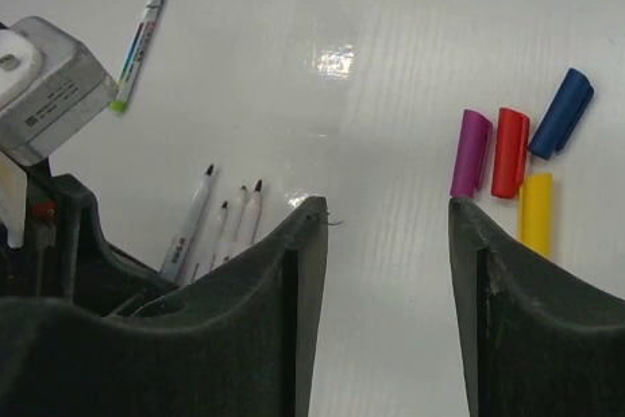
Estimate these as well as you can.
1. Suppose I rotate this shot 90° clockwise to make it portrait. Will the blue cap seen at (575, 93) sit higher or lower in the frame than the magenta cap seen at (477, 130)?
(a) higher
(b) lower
(b)
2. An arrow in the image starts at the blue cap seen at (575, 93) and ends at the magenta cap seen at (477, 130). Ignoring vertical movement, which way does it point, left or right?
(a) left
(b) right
(a)
